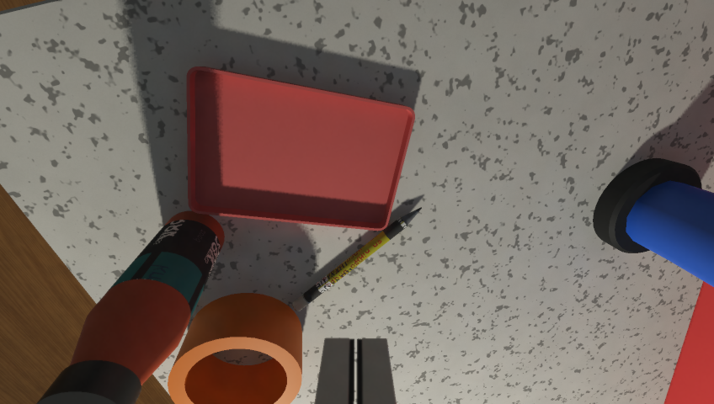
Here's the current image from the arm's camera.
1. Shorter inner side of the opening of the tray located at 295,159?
3.7 inches
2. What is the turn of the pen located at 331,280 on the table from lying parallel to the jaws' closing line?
40 degrees
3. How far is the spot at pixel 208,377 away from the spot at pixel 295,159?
8.1 inches
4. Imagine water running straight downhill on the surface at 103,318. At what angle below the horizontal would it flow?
73 degrees
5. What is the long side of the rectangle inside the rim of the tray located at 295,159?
5.6 inches
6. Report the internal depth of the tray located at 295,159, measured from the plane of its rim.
0.4 inches
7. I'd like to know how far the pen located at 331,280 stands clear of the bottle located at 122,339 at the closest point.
3.1 inches
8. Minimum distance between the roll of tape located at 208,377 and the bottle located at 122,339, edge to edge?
1.6 inches
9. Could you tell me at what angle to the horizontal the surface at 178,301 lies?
90 degrees
